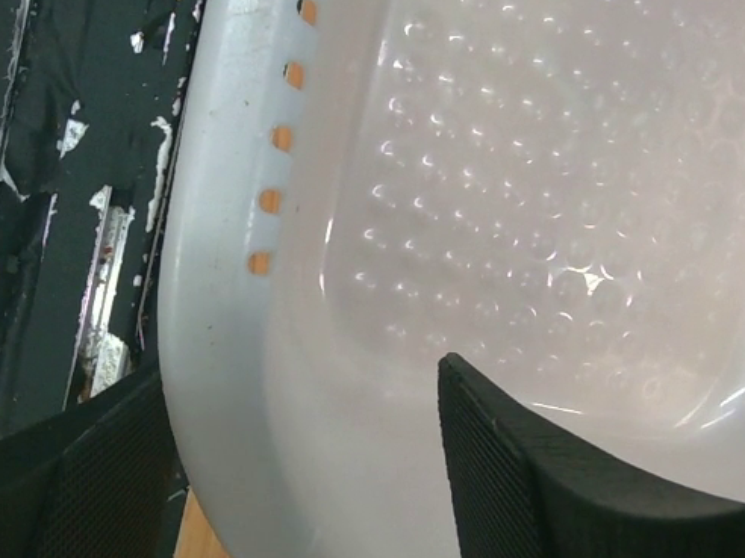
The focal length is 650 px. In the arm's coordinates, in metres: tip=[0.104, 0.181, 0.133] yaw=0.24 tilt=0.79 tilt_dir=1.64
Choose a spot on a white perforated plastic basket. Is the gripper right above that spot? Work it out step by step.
White perforated plastic basket: at (576, 150)
Spot straight below the gripper: (275, 303)
Error right in the picture ≈ 0.129 m
Error up in the picture ≈ 0.064 m
Picture right, in the arm's axes = (cos(yaw), sin(yaw)) = (cos(0.24), sin(0.24)) = (0.971, 0.238)
Picture up, in the arm's axes = (-sin(yaw), cos(yaw)) = (-0.238, 0.971)
Move = error right × picture right + error up × picture up = 0.129 × (0.971, 0.238) + 0.064 × (-0.238, 0.971) = (0.110, 0.093) m
New position = tip + move = (0.104, 0.181) + (0.110, 0.093) = (0.214, 0.274) m
Length of the move = √(0.110² + 0.093²) = 0.144 m
Lined up (within 0.02 m)? 0.144 ≥ 0.02, so no
